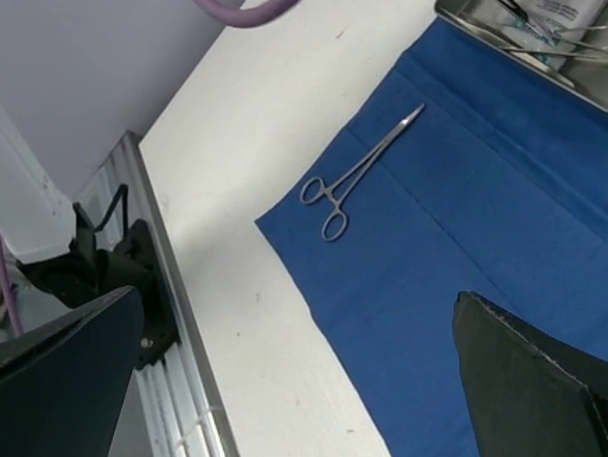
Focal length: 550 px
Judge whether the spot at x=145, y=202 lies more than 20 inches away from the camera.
Yes
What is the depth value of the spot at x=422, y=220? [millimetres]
Around 419 millimetres
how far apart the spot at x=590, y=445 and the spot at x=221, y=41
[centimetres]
Around 74.2 centimetres
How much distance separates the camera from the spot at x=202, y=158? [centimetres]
Around 67.5 centimetres
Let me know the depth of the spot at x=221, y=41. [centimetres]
Around 74.3 centimetres
